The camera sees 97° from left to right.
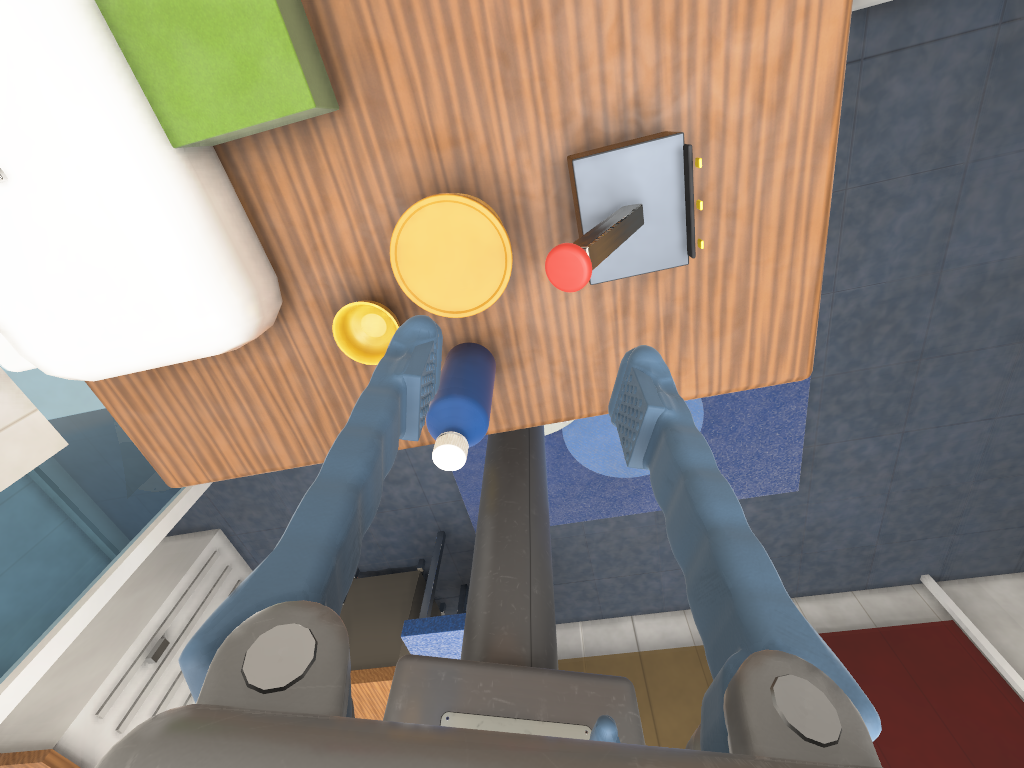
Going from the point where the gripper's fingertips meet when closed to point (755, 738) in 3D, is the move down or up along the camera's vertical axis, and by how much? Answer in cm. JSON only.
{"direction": "down", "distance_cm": 5.4}

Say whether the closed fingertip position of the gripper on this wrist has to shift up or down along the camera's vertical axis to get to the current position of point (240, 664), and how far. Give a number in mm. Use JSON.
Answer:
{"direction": "down", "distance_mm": 43}

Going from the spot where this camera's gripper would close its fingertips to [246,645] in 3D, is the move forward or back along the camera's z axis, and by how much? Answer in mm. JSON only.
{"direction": "back", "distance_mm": 113}

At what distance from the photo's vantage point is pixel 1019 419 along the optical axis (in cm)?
159.0

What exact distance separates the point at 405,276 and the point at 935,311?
1.717m

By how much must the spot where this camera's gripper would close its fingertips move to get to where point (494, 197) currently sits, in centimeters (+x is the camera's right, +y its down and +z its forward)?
(-2.5, -19.4, 30.6)

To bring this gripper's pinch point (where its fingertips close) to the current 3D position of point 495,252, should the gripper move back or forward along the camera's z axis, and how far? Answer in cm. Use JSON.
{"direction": "forward", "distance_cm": 26.2}

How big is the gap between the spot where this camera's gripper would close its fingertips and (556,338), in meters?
0.392

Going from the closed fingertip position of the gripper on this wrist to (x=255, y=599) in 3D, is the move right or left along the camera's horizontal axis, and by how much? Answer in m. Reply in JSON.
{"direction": "left", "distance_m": 0.048}

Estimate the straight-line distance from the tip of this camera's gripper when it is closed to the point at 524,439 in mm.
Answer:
904

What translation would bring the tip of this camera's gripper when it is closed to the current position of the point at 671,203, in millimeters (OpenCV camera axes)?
(144, -165, 248)

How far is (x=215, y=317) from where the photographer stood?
45.7 centimetres

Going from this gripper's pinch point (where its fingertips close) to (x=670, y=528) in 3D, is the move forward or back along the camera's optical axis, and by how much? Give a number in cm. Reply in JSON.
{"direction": "back", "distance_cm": 5.6}

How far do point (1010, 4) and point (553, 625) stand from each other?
168.9 centimetres

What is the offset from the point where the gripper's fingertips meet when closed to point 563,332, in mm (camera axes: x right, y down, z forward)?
(57, -58, 381)

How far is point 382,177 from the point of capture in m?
0.476

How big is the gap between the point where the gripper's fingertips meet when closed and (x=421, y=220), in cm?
30.4

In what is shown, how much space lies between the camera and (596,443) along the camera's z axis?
1.667 m

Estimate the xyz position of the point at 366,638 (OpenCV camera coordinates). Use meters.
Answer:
(-0.570, 0.997, 1.770)

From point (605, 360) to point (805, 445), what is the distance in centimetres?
148.4
